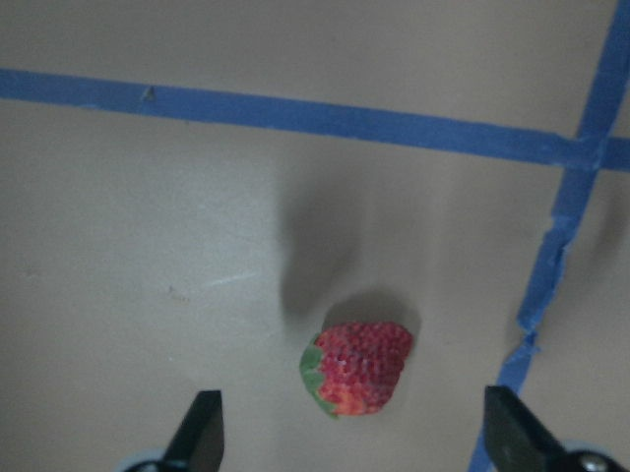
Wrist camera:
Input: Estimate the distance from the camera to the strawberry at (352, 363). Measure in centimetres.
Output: 14.7 cm
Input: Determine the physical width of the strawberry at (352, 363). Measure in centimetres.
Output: 3.4 cm
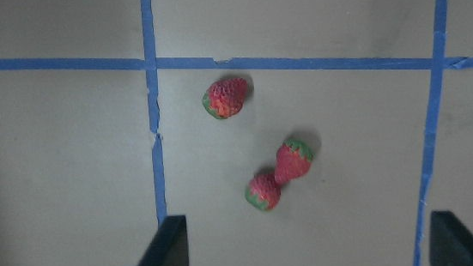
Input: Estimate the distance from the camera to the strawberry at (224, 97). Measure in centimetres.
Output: 31.8 cm
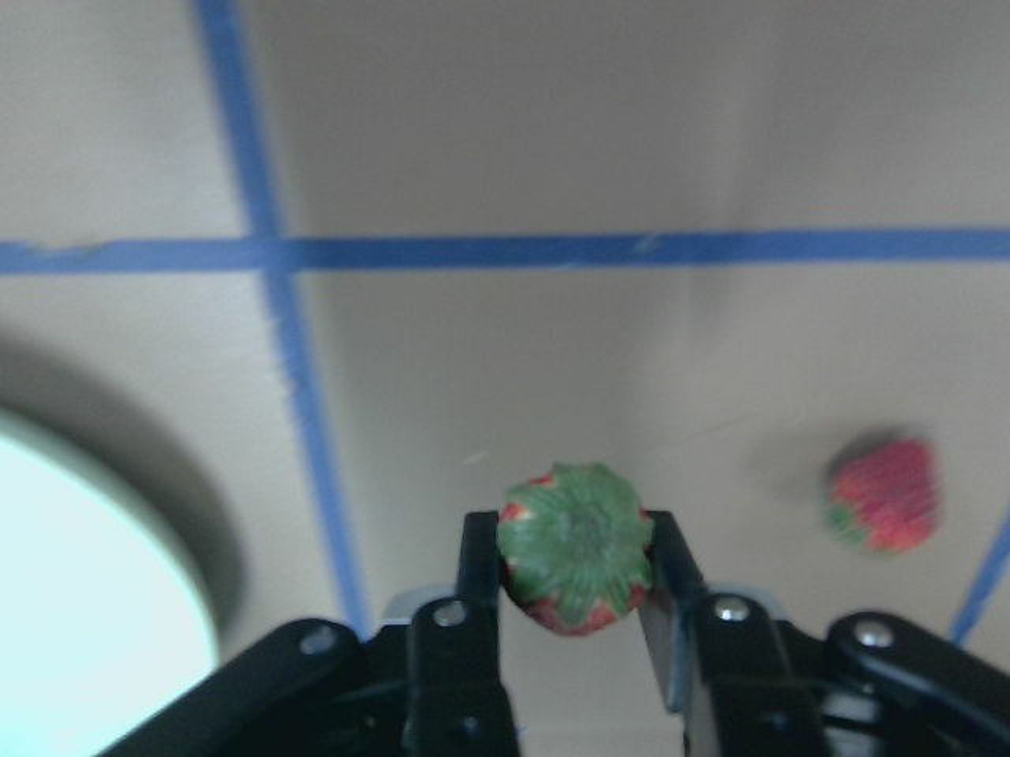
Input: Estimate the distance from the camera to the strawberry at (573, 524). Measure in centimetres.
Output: 13.2 cm
